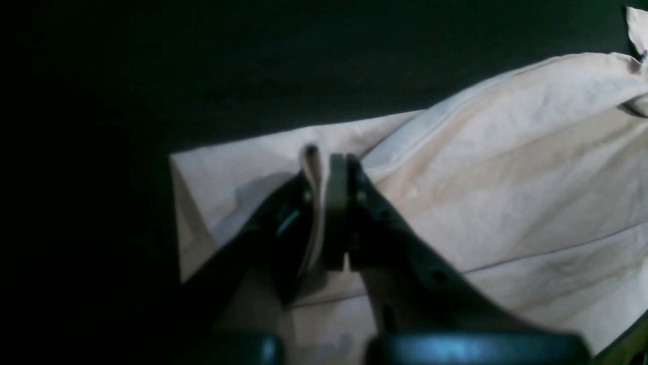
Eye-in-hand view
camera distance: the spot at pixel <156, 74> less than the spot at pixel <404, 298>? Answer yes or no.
no
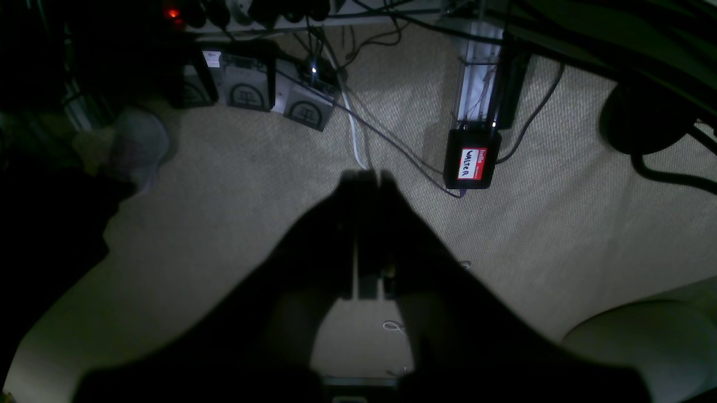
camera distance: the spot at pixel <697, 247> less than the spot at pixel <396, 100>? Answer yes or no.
no
